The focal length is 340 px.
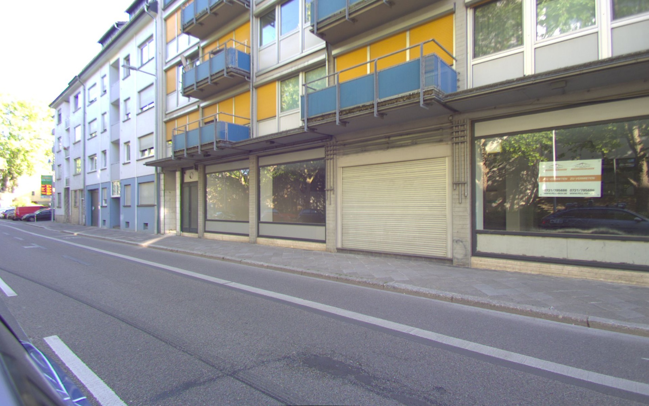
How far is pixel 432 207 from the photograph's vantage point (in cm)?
850

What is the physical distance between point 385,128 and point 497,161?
5.40m

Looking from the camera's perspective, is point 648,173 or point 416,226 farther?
point 648,173

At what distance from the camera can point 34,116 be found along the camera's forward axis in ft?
247

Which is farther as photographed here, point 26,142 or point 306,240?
point 26,142

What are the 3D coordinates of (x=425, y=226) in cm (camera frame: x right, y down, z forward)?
(269, 62, 857)

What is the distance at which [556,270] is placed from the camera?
265 inches

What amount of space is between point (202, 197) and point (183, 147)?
2685 millimetres

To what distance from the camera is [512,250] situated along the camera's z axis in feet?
23.9

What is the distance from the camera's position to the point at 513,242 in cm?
730

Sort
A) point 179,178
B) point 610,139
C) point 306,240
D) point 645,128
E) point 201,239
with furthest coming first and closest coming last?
point 179,178 → point 201,239 → point 306,240 → point 610,139 → point 645,128

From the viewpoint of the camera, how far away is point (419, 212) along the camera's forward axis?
342 inches

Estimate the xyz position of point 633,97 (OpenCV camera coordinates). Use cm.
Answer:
(561, -180, 603)

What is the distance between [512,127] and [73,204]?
119 feet

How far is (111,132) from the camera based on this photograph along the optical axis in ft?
81.0

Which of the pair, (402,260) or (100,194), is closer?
(402,260)

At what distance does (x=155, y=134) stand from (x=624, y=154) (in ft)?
66.4

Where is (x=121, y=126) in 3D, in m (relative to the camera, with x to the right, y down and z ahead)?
(-13.48, -5.02, 22.97)

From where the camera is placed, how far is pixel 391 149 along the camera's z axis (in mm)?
9205

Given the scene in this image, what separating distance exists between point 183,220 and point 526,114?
50.2 ft

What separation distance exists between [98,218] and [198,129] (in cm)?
1735

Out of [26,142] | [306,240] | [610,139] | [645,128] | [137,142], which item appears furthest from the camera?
[26,142]

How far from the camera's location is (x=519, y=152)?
1171 centimetres
